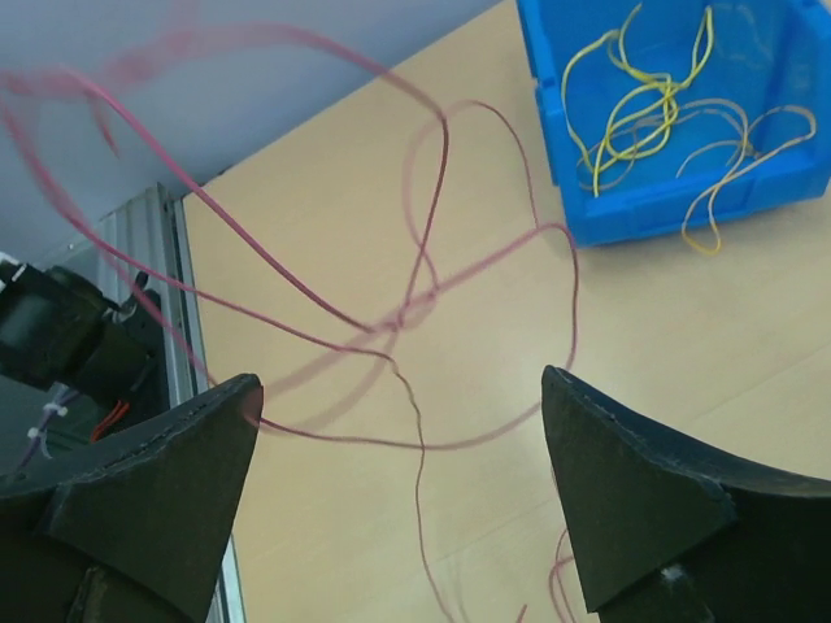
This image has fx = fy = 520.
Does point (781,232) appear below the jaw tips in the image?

no

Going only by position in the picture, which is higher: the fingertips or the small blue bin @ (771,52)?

the small blue bin @ (771,52)

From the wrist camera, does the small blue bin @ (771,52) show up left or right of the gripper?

right

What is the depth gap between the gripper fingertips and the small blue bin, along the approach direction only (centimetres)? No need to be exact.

24 centimetres

